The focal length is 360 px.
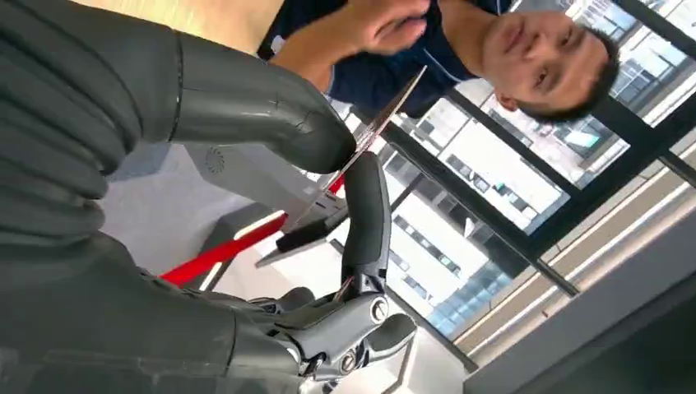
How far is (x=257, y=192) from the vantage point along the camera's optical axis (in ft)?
4.300

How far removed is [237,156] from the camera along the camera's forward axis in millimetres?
1313

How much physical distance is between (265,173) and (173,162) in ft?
3.495

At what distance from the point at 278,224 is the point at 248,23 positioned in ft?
2.705

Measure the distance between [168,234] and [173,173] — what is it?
0.638 metres

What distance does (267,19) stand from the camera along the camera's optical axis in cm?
61.9

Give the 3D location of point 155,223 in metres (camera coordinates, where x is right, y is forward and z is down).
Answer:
(-1.261, 2.316, 0.172)

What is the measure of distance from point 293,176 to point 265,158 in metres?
0.127

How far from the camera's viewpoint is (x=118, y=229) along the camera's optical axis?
202.8 cm

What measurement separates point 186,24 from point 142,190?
70.05 inches

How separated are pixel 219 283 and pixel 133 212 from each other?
132.8 centimetres

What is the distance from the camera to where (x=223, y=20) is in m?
0.536

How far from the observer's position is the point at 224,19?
536mm

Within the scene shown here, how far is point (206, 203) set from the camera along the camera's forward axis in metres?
2.787

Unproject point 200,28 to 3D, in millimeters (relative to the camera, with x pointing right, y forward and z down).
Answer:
(-213, 512, -244)

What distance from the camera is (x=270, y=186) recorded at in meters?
1.284

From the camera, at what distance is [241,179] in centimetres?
132.7

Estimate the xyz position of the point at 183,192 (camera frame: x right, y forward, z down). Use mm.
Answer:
(-1098, 2377, -33)
